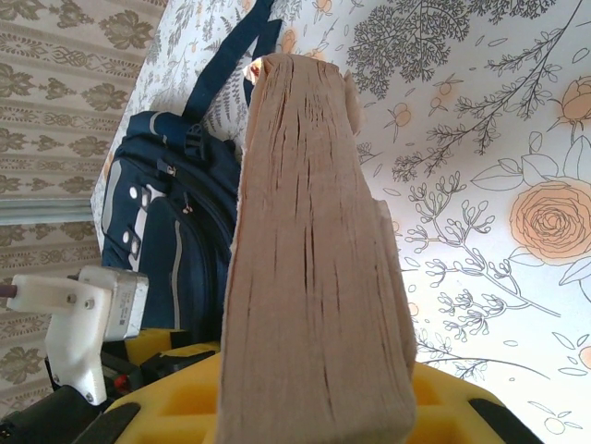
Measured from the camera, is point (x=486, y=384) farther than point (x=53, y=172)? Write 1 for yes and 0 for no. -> 0
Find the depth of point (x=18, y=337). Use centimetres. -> 69.3
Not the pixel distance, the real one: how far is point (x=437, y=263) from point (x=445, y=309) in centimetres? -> 2.8
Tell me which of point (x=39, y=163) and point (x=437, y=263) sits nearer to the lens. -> point (x=437, y=263)
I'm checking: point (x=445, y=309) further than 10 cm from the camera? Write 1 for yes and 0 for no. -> 1
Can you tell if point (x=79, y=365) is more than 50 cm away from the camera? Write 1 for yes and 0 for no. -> 0
